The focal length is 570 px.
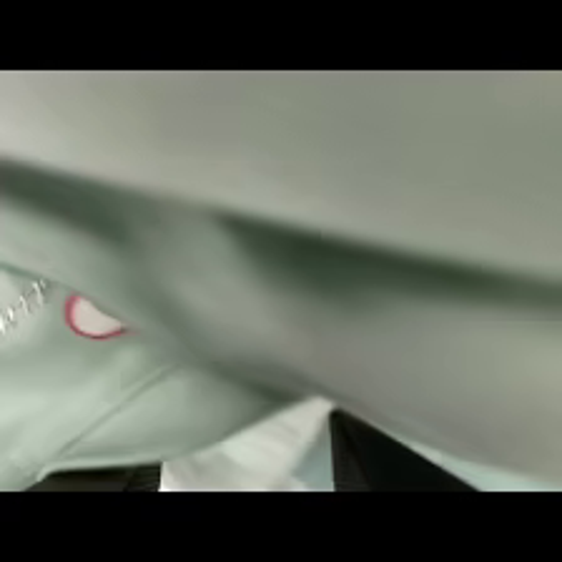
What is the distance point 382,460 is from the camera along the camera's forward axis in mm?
152

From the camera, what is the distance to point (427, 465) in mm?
146

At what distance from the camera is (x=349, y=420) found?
18.0 centimetres

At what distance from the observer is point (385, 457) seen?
15.3cm
